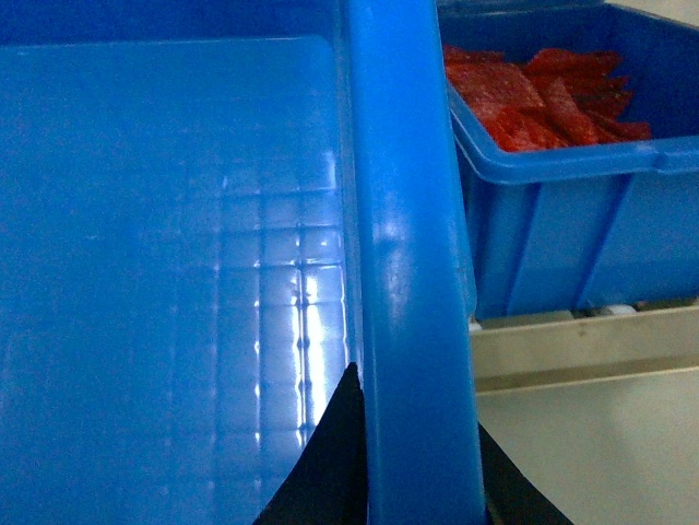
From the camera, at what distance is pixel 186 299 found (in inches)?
8.86

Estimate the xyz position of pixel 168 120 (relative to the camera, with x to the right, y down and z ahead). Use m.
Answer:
(-0.111, -0.088, 0.256)

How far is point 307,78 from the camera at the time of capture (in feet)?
0.861

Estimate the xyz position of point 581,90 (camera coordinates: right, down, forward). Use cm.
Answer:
(33.6, -27.2, 65.4)

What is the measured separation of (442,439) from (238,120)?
0.237 m

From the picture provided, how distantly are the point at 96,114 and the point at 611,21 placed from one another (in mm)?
777

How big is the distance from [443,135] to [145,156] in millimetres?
224

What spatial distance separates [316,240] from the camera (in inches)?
9.25

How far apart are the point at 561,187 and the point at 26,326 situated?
0.340 metres

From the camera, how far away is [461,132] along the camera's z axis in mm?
322

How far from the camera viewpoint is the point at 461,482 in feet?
0.202

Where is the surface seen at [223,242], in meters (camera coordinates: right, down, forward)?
(-0.072, -0.016, 0.235)

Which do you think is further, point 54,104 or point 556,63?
point 556,63

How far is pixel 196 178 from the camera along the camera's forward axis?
246mm

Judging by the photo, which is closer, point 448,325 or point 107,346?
point 448,325

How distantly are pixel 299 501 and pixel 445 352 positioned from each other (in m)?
0.030

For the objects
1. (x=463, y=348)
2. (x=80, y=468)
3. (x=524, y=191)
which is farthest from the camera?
(x=524, y=191)

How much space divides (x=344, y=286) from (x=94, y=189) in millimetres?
151

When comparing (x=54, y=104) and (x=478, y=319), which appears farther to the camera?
(x=478, y=319)

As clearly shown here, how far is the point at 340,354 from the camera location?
0.696 feet

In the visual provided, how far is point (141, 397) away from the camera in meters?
0.209

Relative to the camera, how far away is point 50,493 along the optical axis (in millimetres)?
193

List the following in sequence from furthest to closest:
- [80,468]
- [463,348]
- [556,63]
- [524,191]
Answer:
1. [556,63]
2. [524,191]
3. [80,468]
4. [463,348]
